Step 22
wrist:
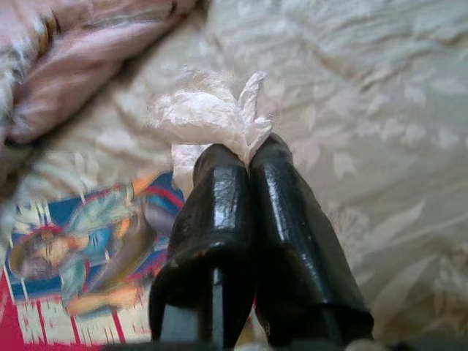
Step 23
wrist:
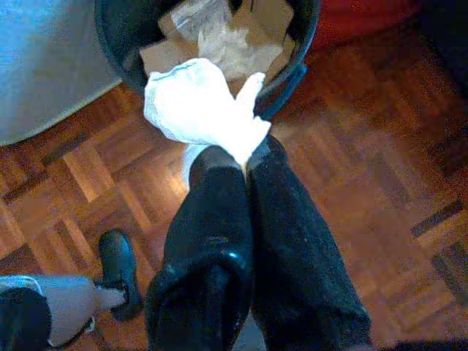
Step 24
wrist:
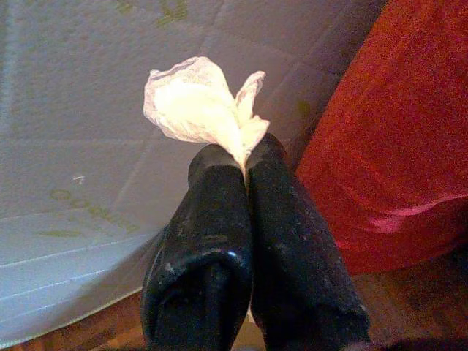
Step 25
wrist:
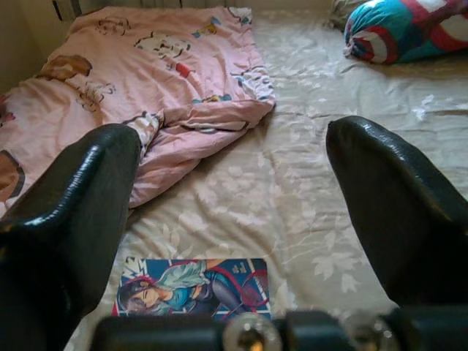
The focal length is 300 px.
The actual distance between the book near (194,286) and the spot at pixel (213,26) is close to 72.0cm.
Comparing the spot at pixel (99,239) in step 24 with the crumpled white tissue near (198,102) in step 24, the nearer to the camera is the crumpled white tissue near (198,102) in step 24.
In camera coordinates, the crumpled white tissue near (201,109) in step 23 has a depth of 8.7cm.
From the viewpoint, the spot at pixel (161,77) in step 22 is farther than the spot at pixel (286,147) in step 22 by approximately 21.1cm.
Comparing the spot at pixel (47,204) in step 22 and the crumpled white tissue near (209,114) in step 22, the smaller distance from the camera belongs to the crumpled white tissue near (209,114) in step 22.
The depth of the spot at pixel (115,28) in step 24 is 13.4cm.
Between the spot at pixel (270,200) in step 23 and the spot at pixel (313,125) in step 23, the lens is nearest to the spot at pixel (270,200) in step 23.
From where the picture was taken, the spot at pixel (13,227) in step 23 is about 67.2cm away.
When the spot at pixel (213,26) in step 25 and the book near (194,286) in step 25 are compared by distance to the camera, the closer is the book near (194,286) in step 25.
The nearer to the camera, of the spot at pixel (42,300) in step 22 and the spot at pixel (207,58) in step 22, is the spot at pixel (42,300) in step 22.
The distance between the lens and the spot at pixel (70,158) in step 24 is 19.5cm.
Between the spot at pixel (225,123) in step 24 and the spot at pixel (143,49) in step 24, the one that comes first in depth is the spot at pixel (225,123) in step 24.
